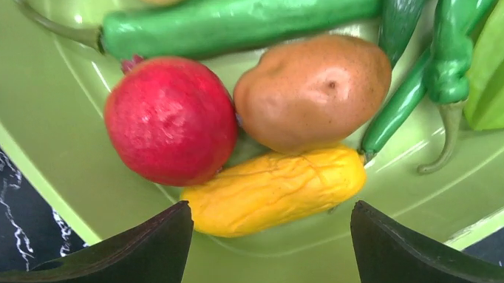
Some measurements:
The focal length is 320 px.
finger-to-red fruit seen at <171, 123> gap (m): 0.065
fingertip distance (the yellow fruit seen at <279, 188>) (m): 0.041
